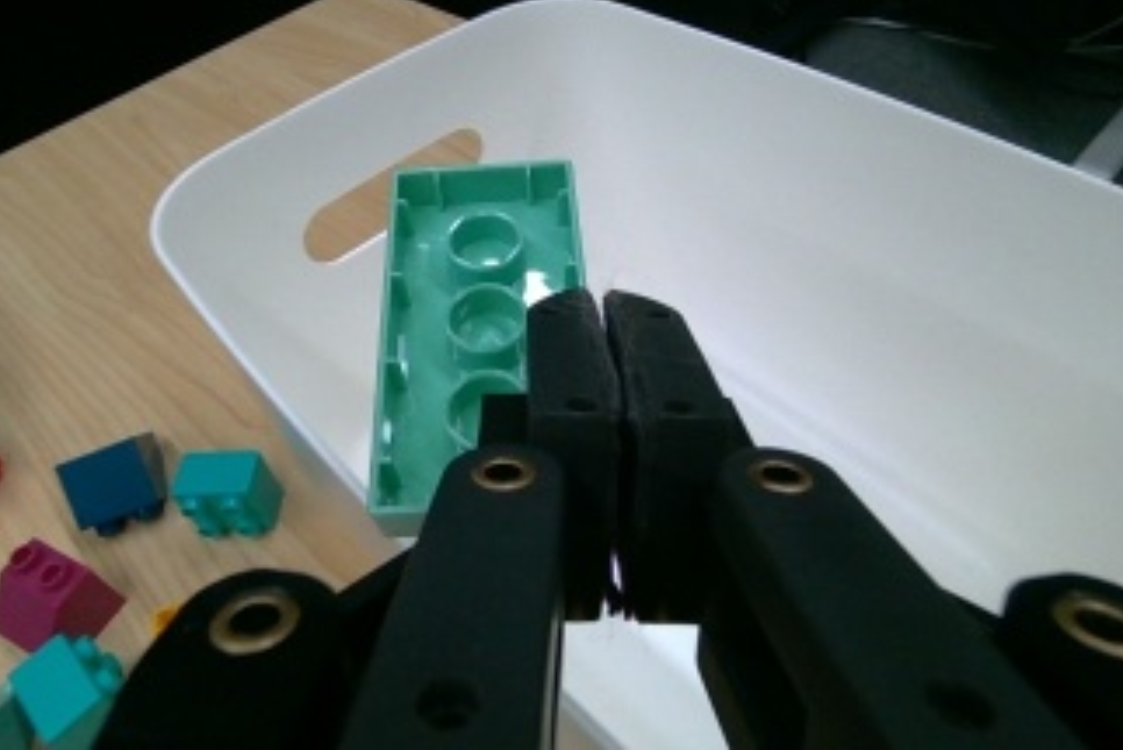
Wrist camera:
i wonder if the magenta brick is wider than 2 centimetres Yes
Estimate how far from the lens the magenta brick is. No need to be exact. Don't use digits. Twenty-seven centimetres
